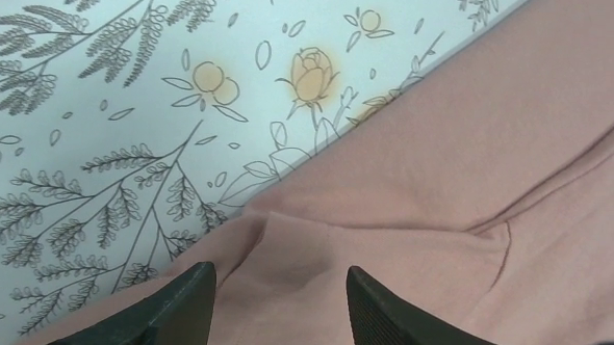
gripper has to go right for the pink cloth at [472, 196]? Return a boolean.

true

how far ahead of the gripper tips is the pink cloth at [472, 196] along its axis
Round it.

5 centimetres in the pointing direction.

